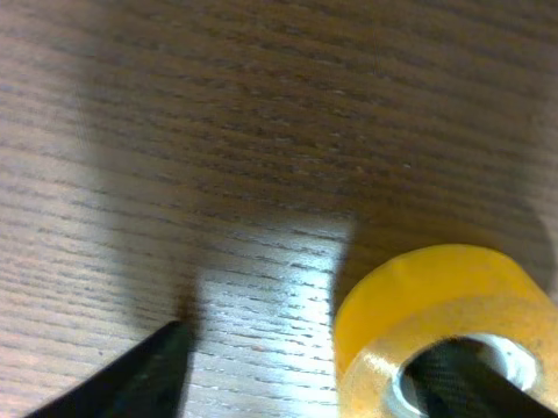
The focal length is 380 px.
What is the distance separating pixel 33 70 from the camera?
7.6 cm

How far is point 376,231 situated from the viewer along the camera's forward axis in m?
0.09

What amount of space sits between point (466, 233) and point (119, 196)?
0.08m

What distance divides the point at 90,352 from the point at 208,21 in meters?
0.09

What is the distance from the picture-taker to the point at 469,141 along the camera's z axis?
0.253ft

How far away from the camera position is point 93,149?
8.2 cm

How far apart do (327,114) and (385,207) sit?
25mm

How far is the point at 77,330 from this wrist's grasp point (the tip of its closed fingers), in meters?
0.06

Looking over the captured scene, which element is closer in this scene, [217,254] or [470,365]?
[470,365]

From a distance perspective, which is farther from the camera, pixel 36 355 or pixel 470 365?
pixel 36 355

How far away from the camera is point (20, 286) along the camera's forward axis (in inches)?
3.76

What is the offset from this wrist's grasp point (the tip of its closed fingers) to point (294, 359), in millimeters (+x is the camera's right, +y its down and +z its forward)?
(0, 7, 8)

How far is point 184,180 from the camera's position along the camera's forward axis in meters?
0.08

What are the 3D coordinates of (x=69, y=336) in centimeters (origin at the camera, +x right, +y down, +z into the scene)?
(-5.5, 3.3, 10.1)

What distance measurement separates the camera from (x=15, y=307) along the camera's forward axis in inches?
3.87

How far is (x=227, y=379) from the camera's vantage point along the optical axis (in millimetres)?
106

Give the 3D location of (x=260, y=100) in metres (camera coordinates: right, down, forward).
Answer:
(-0.003, -0.022, 0.075)

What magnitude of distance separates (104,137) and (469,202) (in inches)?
3.16

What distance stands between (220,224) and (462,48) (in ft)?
0.20

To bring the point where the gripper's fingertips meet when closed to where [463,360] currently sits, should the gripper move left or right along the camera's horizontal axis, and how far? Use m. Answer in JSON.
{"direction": "right", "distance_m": 0.031}

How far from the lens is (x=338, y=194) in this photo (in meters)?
0.08

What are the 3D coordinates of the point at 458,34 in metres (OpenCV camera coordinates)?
(0.034, -0.033, 0.069)

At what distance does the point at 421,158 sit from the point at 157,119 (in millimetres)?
56
